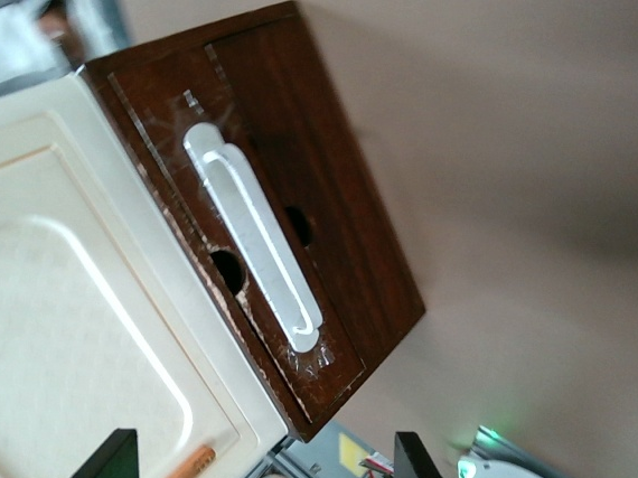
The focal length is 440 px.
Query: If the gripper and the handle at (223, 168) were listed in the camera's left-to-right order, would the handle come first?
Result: yes
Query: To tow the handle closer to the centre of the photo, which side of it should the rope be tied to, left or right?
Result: right
